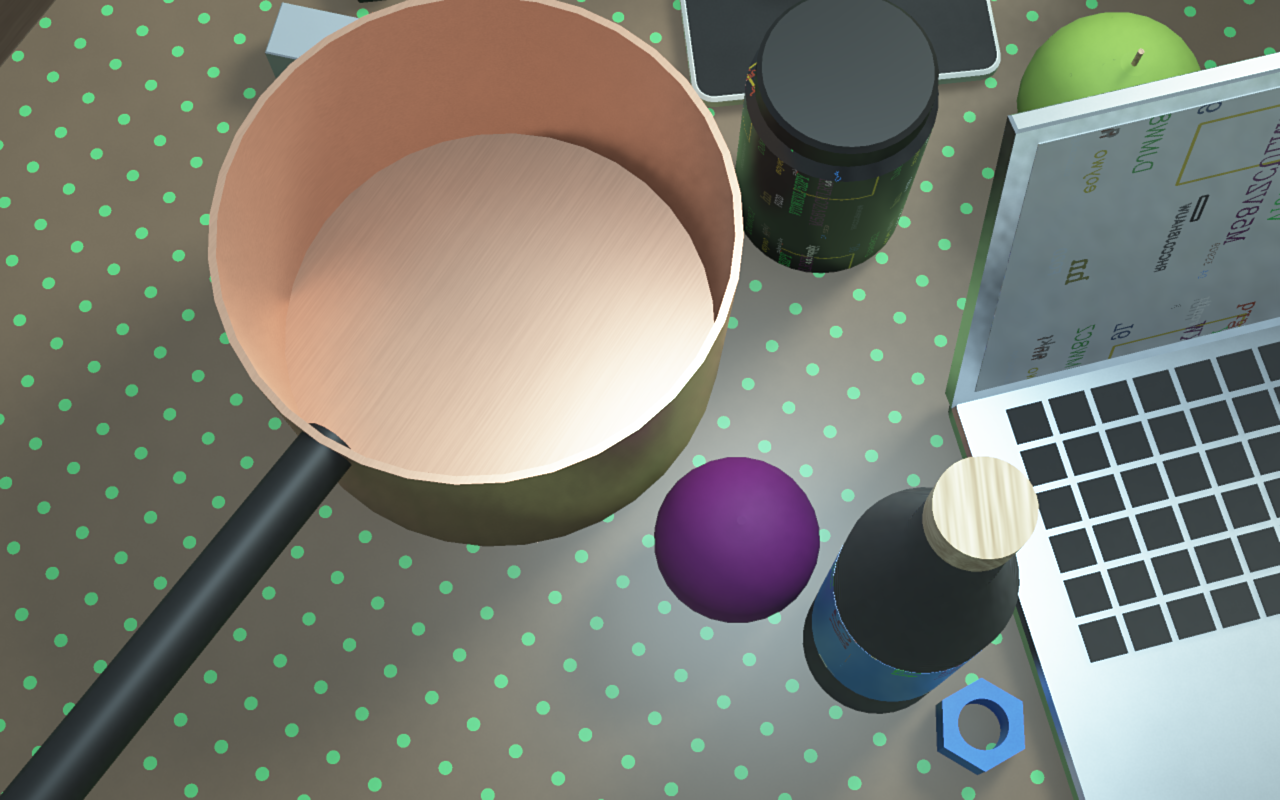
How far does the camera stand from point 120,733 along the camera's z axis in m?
0.545

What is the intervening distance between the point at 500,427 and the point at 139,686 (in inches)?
8.29

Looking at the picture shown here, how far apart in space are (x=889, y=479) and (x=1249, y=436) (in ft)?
0.501

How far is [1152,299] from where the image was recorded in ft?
2.184

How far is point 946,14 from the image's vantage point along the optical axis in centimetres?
76.7

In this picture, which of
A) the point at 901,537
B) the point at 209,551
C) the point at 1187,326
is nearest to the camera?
the point at 901,537

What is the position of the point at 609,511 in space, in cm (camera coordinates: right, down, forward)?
(-1.3, 4.7, 69.4)

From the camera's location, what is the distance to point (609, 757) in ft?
2.207

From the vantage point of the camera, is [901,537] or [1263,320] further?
[1263,320]

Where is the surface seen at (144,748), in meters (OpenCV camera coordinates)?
(-0.202, 0.142, 0.674)

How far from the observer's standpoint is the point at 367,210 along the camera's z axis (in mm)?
741

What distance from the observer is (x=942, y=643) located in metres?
0.536

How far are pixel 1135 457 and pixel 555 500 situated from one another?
0.250 meters

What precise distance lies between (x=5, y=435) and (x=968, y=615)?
0.426 metres

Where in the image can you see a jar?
(834,131)

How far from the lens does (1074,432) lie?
27.63 inches

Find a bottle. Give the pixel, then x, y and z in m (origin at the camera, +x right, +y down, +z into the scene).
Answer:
(920, 586), at (0.087, 0.058, 0.514)

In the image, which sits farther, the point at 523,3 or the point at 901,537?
the point at 523,3

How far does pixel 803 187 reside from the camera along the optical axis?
0.653 meters
